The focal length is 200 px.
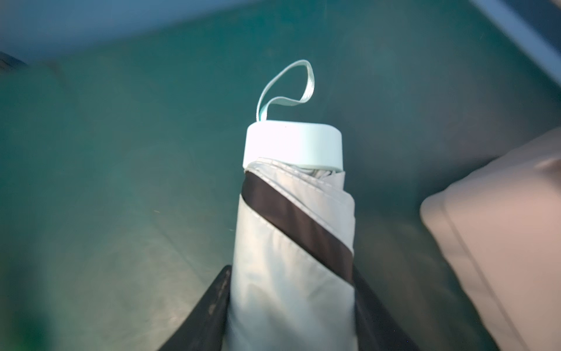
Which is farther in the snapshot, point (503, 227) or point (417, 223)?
point (417, 223)

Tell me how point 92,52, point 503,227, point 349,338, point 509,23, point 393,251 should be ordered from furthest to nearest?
point 509,23, point 92,52, point 393,251, point 503,227, point 349,338

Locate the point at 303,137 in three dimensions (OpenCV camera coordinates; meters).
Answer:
(0.010, -0.011, 0.082)

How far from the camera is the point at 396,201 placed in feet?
0.70

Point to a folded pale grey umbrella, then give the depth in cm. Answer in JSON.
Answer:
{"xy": [291, 243], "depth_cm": 7.1}

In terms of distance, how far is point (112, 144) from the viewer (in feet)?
0.66

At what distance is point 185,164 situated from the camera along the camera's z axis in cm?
20.3

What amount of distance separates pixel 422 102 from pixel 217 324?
1.041 feet

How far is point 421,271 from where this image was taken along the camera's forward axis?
19.4 cm

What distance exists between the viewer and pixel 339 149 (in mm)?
87

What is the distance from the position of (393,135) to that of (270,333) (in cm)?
24.3

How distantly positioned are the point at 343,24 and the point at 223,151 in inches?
10.07

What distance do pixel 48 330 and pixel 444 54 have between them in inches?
20.99

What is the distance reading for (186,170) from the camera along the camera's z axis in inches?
7.91

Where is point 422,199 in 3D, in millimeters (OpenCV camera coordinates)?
(158, 34, 219)

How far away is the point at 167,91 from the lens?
8.95 inches

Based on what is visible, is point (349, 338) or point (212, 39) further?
point (212, 39)

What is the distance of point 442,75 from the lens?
285mm
